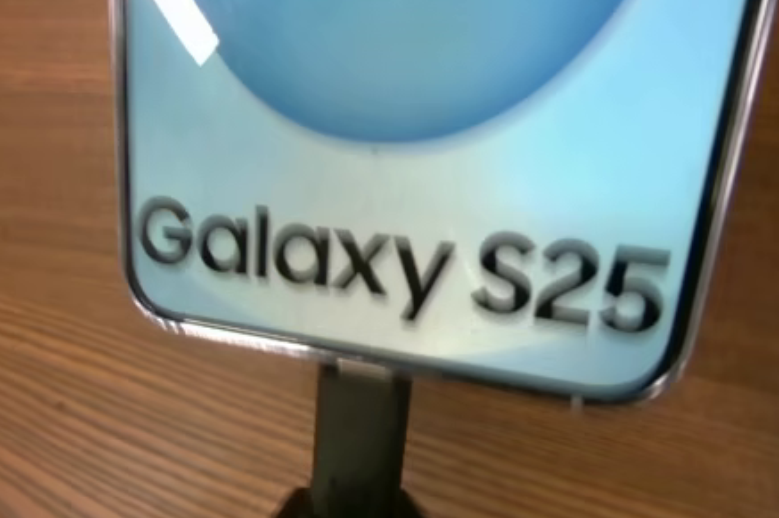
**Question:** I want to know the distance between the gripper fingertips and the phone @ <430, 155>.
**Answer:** roughly 6.2 centimeters

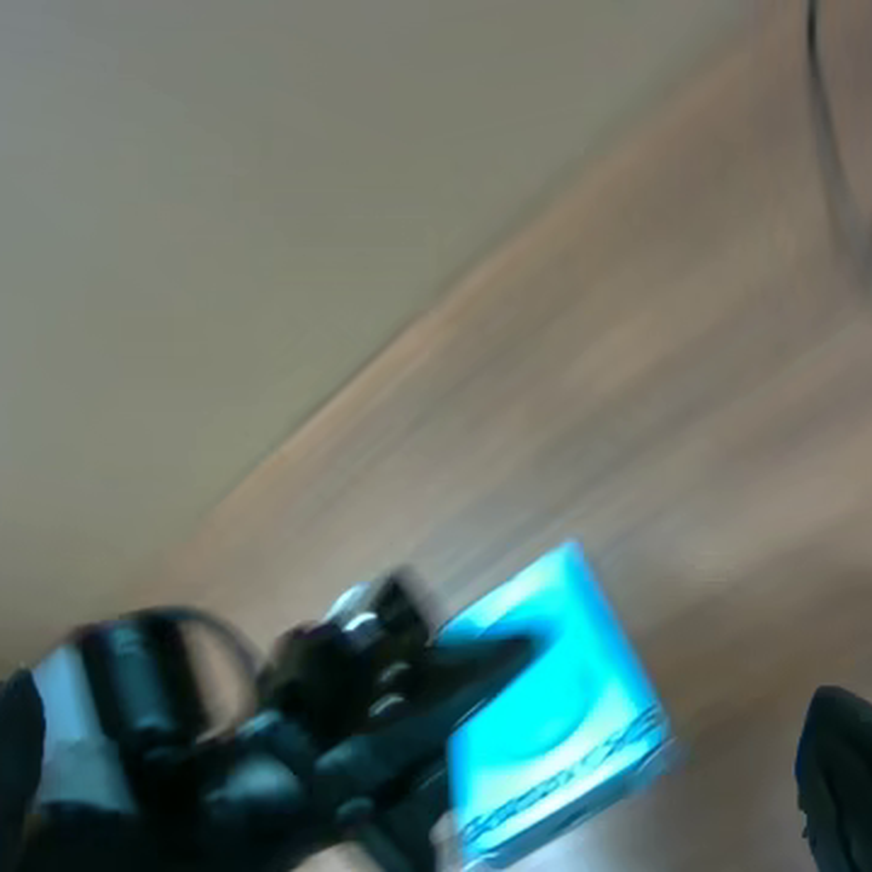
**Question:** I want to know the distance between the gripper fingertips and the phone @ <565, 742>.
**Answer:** roughly 17.1 centimeters

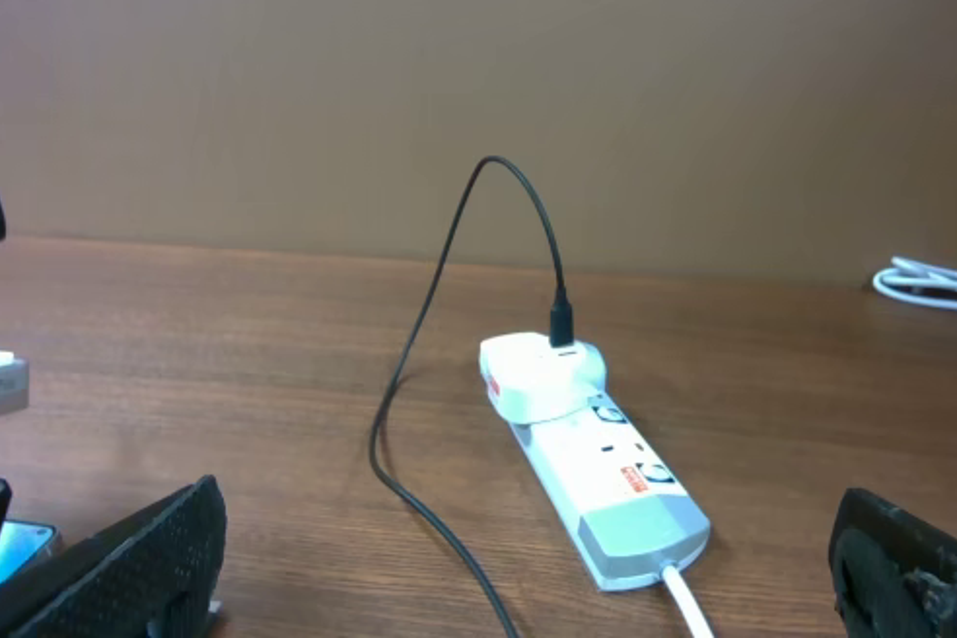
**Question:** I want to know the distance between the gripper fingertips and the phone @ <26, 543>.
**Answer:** roughly 32.9 centimeters

